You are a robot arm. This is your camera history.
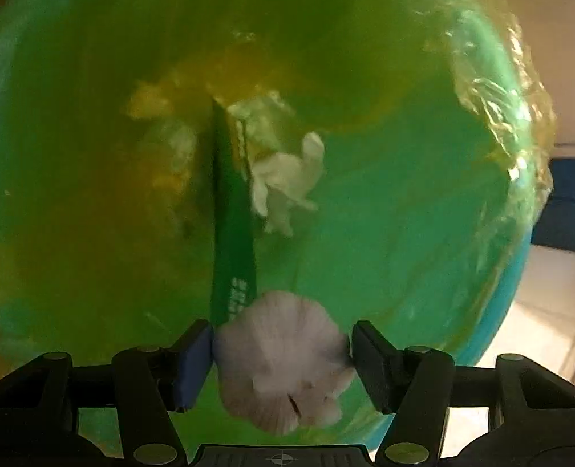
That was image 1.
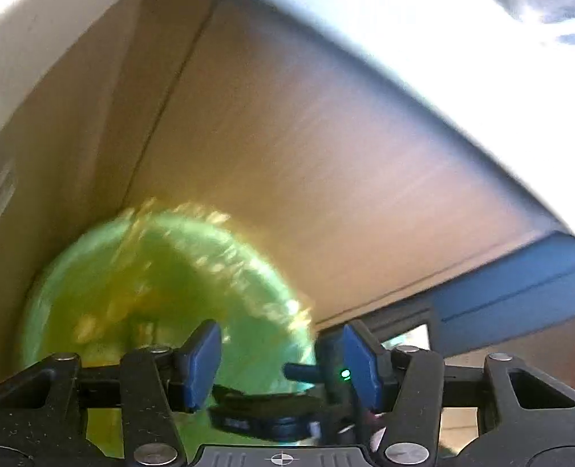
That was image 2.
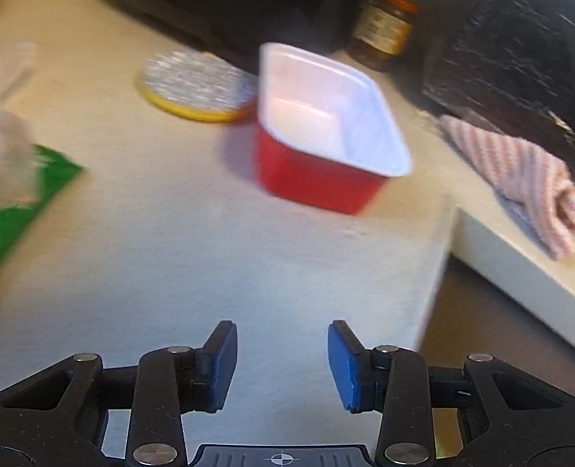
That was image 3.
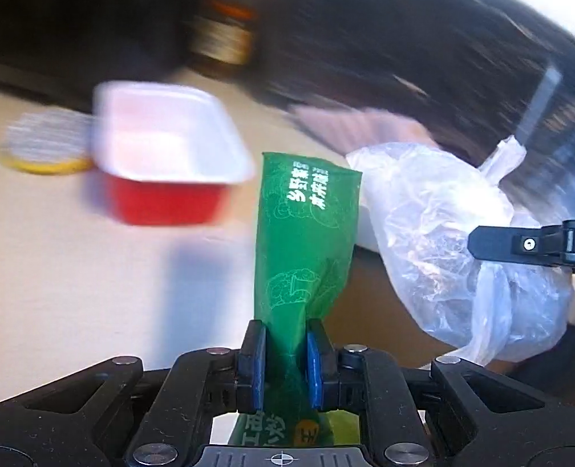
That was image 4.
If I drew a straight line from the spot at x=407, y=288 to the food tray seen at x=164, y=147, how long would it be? about 31.6 cm
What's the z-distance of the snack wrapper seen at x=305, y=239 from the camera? about 16.8 cm
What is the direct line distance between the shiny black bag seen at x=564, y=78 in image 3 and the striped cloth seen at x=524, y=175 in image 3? about 13.9 cm
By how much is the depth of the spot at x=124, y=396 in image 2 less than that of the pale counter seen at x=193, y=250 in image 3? 18.7 cm
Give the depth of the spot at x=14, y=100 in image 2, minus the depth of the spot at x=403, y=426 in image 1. 5.8 cm
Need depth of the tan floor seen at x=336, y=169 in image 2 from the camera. about 37.6 cm
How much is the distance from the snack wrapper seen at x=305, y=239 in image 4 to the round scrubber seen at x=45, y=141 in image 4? about 32.7 cm
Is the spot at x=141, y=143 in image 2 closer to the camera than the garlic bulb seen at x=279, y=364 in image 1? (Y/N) N
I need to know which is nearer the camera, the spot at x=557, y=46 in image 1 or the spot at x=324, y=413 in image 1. the spot at x=324, y=413 in image 1
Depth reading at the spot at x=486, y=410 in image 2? about 7.8 cm
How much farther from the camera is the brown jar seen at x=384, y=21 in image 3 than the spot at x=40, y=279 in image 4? 28.5 cm
